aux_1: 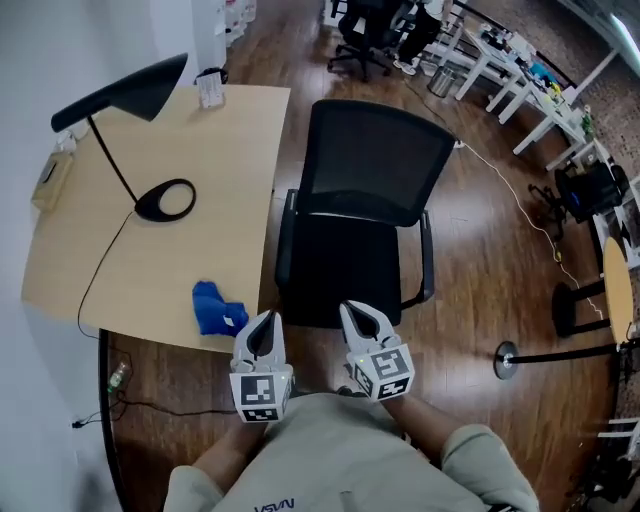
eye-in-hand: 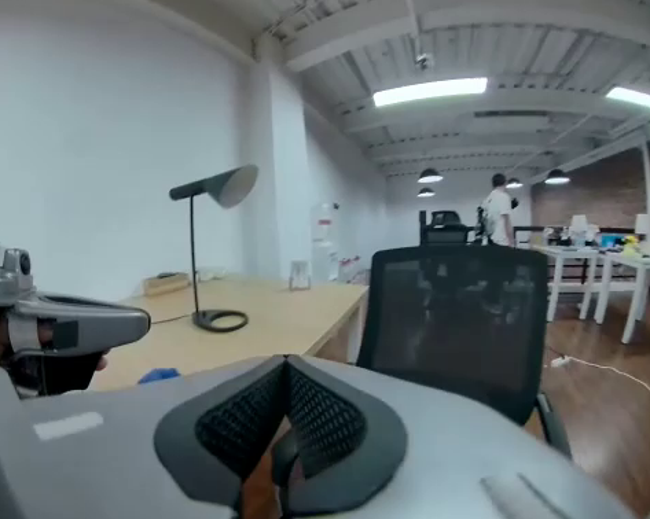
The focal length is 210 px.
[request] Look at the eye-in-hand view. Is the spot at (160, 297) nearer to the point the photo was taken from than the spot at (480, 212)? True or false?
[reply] true
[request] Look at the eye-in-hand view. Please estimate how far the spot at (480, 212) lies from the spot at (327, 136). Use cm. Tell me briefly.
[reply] About 239.5 cm.
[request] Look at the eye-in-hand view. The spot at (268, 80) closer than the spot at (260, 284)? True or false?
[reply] false
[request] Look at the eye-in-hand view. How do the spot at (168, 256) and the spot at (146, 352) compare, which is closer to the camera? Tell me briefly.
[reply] That's the spot at (146, 352).
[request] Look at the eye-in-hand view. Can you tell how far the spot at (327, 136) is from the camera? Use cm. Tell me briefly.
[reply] That's 302.4 cm.
